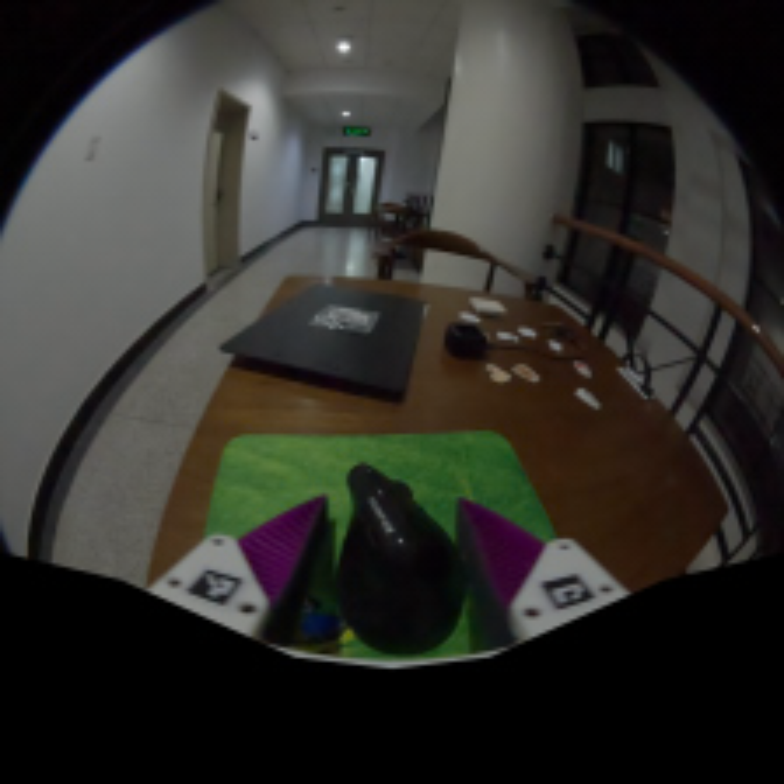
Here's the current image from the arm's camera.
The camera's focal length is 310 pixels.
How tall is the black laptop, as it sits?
1.8 centimetres.
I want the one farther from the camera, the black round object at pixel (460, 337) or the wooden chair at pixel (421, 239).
The wooden chair.
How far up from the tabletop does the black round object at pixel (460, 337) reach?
3.2 centimetres.
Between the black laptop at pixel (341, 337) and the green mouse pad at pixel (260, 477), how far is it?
21.8 centimetres.
